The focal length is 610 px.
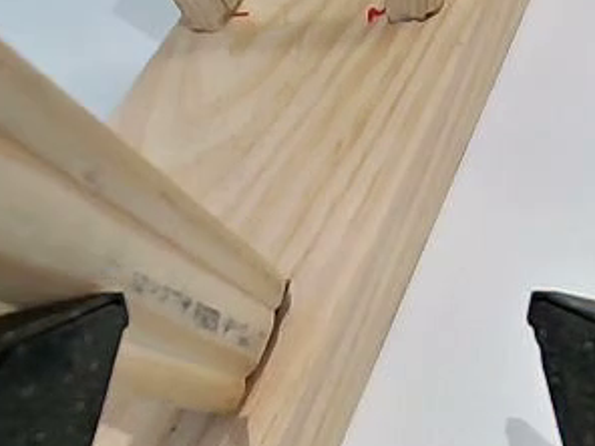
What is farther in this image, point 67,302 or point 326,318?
point 326,318

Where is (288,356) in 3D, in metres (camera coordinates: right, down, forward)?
(-0.002, 0.033, 0.147)

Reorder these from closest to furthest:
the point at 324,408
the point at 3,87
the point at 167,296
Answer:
the point at 3,87 < the point at 167,296 < the point at 324,408

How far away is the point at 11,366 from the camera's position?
0.070 meters

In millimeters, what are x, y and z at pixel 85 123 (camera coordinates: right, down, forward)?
(-33, -15, 97)

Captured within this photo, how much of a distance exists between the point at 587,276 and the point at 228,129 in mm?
125

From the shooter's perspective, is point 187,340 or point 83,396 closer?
point 83,396

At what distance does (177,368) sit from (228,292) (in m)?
0.019

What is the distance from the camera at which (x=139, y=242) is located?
0.108m

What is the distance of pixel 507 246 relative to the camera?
0.560 feet

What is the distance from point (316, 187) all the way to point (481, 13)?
0.083m

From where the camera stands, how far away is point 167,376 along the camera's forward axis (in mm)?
123

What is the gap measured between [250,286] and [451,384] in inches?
2.31

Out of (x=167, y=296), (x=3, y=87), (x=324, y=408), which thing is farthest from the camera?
(x=324, y=408)

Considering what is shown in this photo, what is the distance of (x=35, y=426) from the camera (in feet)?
0.242

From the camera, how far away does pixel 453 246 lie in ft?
0.584

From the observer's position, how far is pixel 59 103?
0.304ft

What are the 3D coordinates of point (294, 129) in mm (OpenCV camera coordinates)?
(-1, -30, 201)

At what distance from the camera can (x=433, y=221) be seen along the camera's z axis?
184mm

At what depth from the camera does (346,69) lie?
0.695 feet

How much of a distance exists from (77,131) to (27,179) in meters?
0.012
